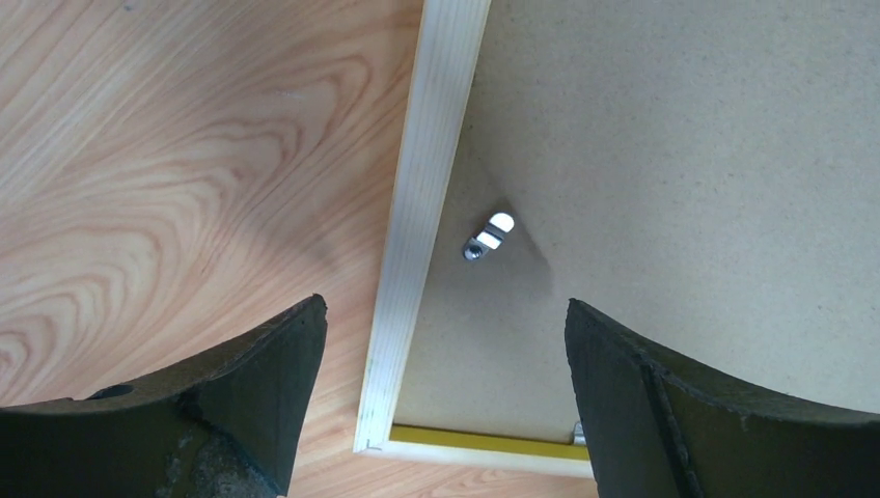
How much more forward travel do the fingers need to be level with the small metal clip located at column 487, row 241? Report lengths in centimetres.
2.2

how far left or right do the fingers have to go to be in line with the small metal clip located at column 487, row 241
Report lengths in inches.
right 0.6

